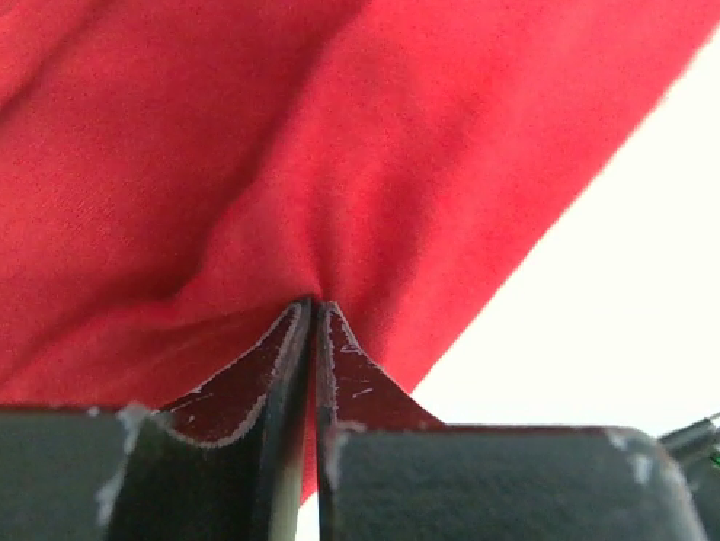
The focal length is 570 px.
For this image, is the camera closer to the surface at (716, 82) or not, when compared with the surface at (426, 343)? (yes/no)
no
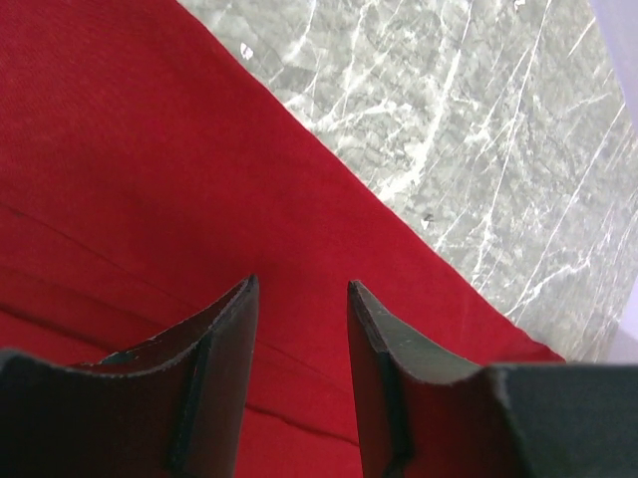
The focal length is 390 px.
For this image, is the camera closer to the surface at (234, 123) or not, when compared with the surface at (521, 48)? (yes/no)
yes
